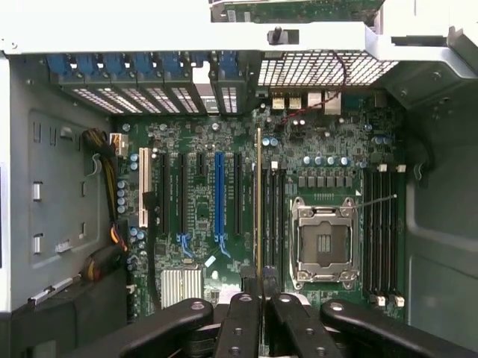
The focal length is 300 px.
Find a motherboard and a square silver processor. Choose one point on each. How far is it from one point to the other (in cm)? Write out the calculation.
Motherboard: pixel (297, 194), depth: about 32.6 cm
Square silver processor: pixel (324, 233), depth: about 32.3 cm
Gap in the image plane: about 5.2 cm
Depth gap = 32.6 - 32.3 = 0.3 cm
Straight-line distance = sqrt(gap in the image plane^2 + depth gap^2) = sqrt(5.2^2 + 0.3^2) = 5.2 cm
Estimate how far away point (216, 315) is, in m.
0.103
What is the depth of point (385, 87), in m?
0.277
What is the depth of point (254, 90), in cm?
30.3
